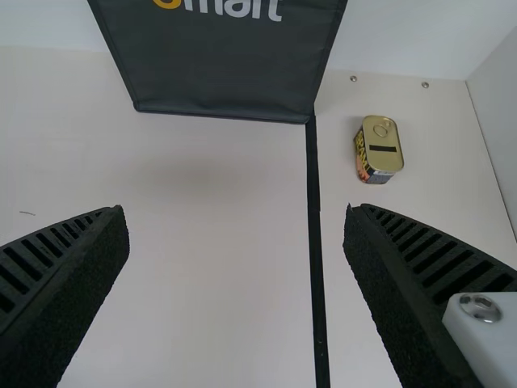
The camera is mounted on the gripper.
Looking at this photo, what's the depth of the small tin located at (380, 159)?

about 46.3 cm

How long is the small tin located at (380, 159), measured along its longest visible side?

about 10.7 cm

